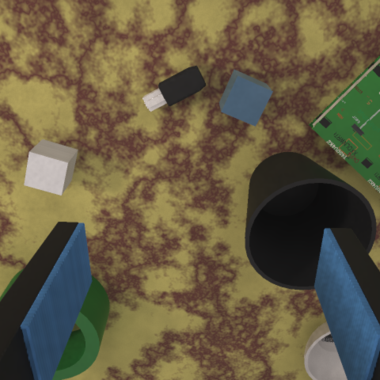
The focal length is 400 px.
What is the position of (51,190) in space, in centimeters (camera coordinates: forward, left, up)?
(31.1, 10.7, 0.0)

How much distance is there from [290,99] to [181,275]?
19.0 cm

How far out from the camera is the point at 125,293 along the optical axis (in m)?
0.391

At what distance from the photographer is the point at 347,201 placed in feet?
0.937

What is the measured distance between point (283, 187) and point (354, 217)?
71 millimetres

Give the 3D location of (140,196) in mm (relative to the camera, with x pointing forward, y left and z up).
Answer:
(344, 43, -5)

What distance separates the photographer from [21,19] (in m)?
0.285

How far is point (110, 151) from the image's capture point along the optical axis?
12.87 inches

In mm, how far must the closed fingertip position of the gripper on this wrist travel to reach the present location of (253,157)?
214

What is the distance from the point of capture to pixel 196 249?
368 mm

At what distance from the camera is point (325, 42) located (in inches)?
11.35

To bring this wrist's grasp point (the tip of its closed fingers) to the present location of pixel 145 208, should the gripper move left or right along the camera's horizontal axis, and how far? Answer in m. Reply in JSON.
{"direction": "left", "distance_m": 0.043}

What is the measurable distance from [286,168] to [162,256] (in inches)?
6.05

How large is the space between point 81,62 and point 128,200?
0.388 ft

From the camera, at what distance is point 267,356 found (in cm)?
42.8

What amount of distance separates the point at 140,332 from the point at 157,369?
0.184 feet

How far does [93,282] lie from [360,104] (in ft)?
0.914

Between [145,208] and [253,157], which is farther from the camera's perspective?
[145,208]

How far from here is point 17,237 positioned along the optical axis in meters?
0.364

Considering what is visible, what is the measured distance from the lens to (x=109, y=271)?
1.245 feet

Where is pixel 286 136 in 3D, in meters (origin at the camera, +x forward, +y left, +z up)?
(0.320, -0.078, 0.043)
